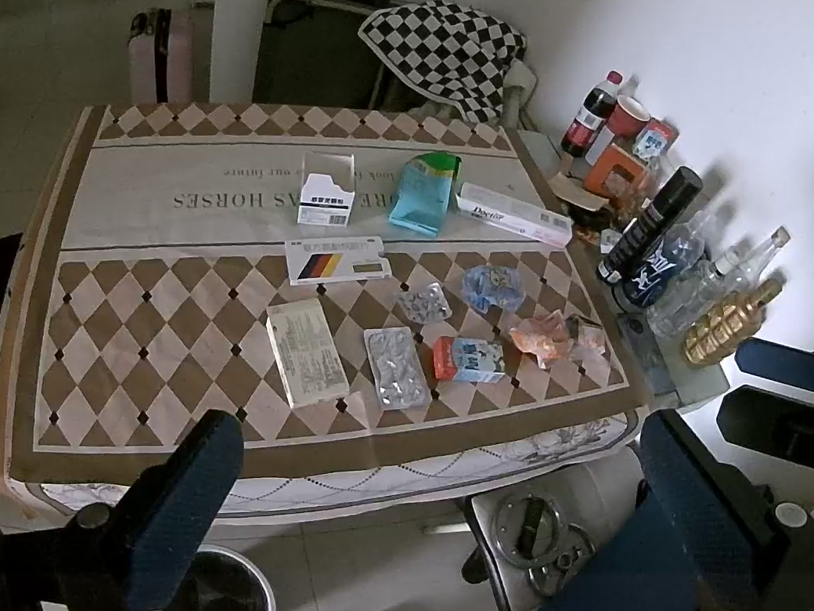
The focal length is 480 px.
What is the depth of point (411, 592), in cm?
105.3
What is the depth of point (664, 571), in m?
0.65
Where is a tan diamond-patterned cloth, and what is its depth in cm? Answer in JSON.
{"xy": [120, 342], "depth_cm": 49.2}
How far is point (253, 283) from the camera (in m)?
0.61
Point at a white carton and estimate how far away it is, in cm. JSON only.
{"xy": [503, 211], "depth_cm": 82.6}
